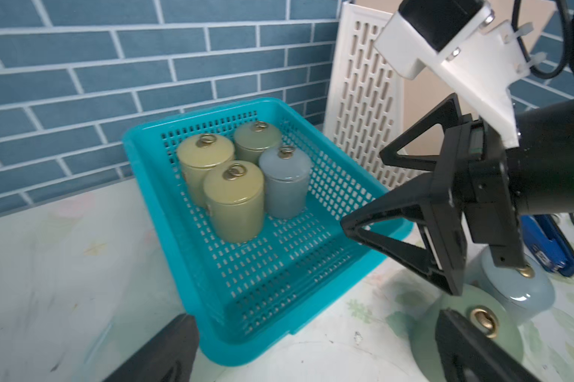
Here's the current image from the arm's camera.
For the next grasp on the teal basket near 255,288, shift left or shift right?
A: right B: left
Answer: B
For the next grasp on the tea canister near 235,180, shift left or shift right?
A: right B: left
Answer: B
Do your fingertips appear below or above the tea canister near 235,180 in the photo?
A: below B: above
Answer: A
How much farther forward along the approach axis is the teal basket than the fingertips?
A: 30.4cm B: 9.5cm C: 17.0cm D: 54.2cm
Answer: C
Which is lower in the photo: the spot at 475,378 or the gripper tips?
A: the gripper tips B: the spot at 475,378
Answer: B
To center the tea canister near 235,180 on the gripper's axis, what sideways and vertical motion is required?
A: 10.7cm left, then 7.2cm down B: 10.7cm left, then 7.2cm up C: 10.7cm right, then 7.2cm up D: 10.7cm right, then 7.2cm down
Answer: A
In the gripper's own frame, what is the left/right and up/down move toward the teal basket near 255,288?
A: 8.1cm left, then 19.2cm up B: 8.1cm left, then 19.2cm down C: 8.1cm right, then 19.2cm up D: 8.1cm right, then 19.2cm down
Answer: B
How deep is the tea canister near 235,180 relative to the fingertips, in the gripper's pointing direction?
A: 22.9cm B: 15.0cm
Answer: A
